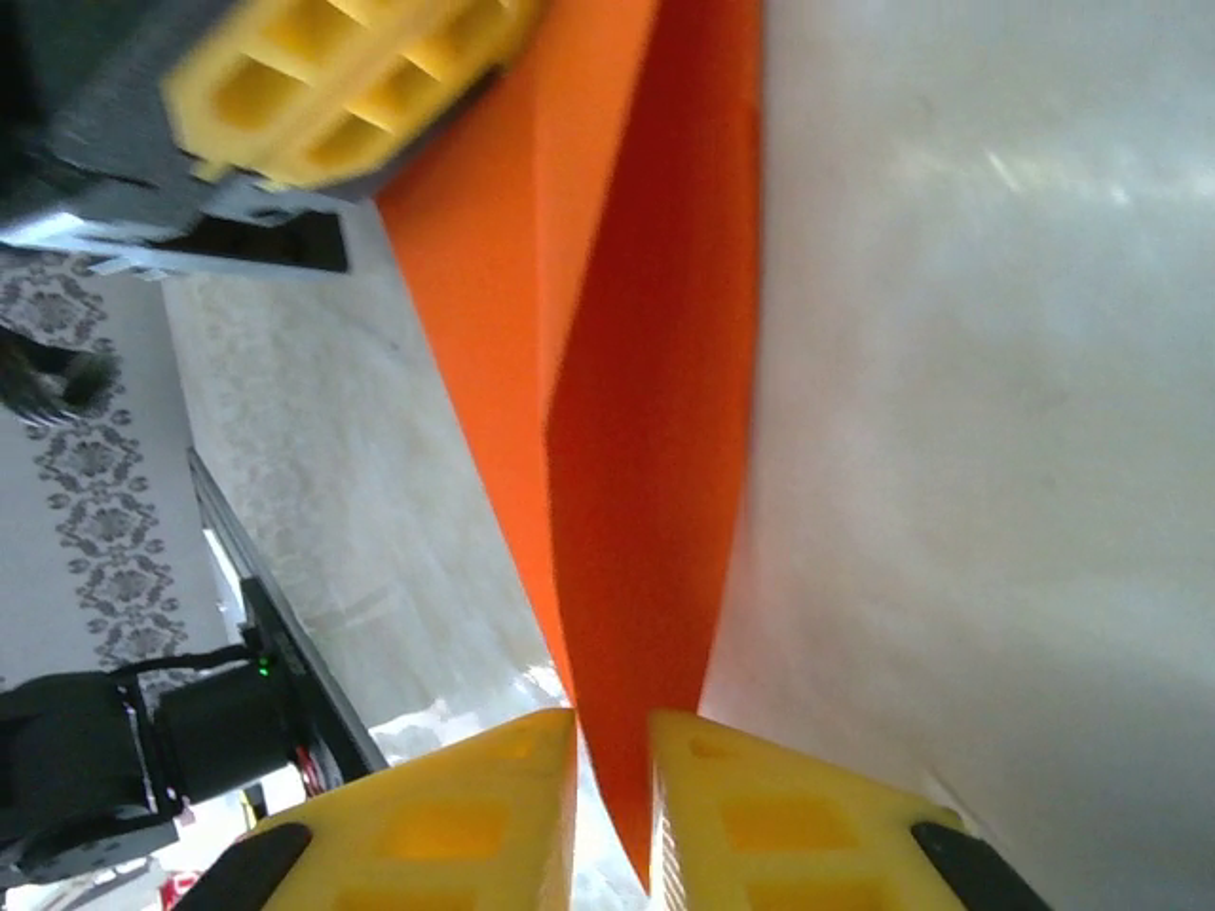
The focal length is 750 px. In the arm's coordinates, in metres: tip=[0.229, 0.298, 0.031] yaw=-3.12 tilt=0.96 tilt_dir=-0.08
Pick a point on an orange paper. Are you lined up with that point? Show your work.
Orange paper: at (576, 226)
Spot straight below the gripper: (625, 739)
Offset right in the image ≈ -0.024 m
Offset up in the image ≈ 0.061 m
Image right, in the arm's axes = (cos(yaw), sin(yaw)) = (cos(-3.12), sin(-3.12)) = (-1.000, -0.022)
Image up, in the arm's axes = (-sin(yaw), cos(yaw)) = (0.022, -1.000)
Move = offset right * image right + offset up * image up = -0.024 * (-1.000, -0.022) + 0.061 * (0.022, -1.000) = (0.025, -0.060) m
Goal = tip + move = (0.229, 0.298) + (0.025, -0.060) = (0.254, 0.238) m
Distance to move = sqrt(0.025^2 + (-0.060)^2) = 0.065 m
Lined up (within 0.02 m)? 0.065 >= 0.02, so no
